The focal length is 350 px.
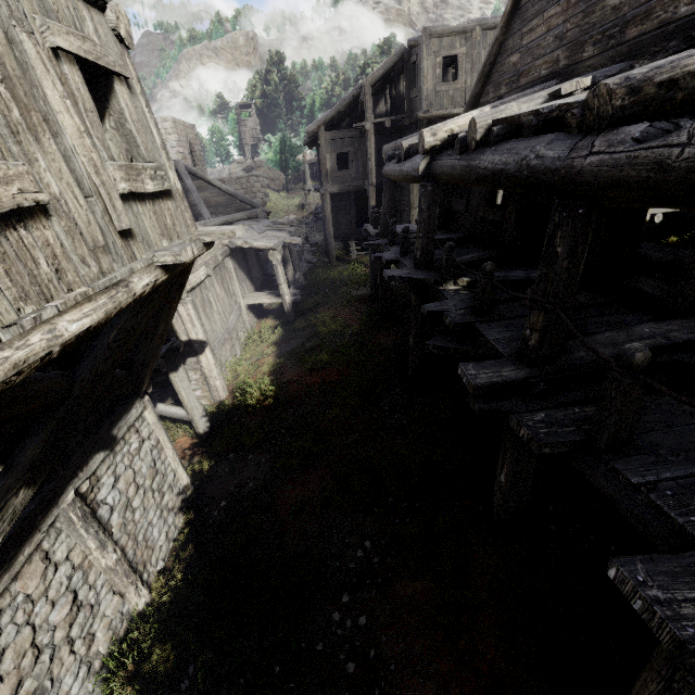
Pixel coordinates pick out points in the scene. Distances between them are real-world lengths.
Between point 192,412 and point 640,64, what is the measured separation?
11.0m

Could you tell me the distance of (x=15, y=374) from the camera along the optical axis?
7.17 feet

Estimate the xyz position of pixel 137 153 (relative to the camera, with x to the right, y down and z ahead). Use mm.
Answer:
(-2615, -2412, 4324)

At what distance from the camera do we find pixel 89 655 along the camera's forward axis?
491cm

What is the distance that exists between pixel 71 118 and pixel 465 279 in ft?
19.3

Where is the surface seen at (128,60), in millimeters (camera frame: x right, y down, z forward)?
(-2760, -3623, 4383)

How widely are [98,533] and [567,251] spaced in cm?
727

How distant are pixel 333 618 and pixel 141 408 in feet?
16.4

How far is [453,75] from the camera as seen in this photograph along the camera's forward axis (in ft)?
74.3

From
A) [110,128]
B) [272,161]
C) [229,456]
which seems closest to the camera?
[110,128]

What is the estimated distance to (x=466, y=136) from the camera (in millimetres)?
5406

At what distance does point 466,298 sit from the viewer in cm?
605

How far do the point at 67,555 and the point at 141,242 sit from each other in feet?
14.6

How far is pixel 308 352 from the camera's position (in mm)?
13297

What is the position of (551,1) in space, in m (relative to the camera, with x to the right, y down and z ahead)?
(3.76, -6.39, 6.42)

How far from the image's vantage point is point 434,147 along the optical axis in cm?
668

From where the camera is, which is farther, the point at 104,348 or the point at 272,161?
the point at 272,161

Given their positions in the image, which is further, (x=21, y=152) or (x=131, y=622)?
(x=131, y=622)

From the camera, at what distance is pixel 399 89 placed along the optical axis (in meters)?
19.1

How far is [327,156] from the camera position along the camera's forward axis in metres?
20.4

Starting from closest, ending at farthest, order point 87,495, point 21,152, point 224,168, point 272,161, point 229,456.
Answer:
point 21,152 → point 87,495 → point 229,456 → point 272,161 → point 224,168

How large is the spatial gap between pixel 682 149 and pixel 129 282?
4.56m
